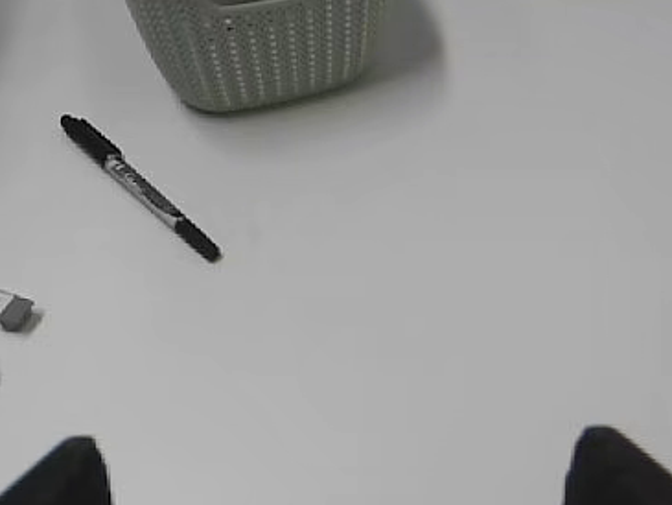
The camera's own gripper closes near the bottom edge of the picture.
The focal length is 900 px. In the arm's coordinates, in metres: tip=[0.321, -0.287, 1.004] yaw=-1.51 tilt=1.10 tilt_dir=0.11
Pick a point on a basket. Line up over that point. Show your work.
Basket: pixel (258, 0)
Going straight down, the gripper lands: below the picture
Error right in the picture ≈ -0.054 m
Error up in the picture ≈ 0.378 m
Picture right, in the arm's axes = (cos(yaw), sin(yaw)) = (cos(-1.51), sin(-1.51)) = (0.061, -0.998)
Picture up, in the arm's axes = (-sin(yaw), cos(yaw)) = (0.998, 0.061)
Move = error right × picture right + error up × picture up = -0.054 × (0.061, -0.998) + 0.378 × (0.998, 0.061) = (0.374, 0.077) m
Target = tip + move = (0.321, -0.287) + (0.374, 0.077) = (0.695, -0.210) m
Distance to move = √(0.374² + 0.077²) = 0.382 m
Lined up already (within 0.02 m)? 0.382 ≥ 0.02, so no
